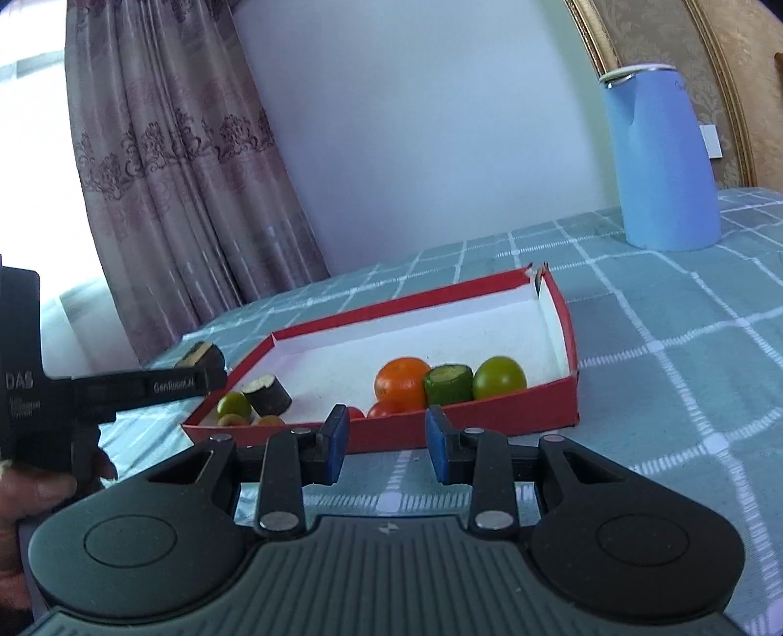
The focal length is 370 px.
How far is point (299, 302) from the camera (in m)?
0.684
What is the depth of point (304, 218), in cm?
148.0
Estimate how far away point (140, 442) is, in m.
0.350
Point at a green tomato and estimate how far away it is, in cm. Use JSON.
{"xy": [498, 376], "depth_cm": 20.9}
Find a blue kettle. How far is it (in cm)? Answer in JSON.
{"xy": [667, 188], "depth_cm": 31.3}
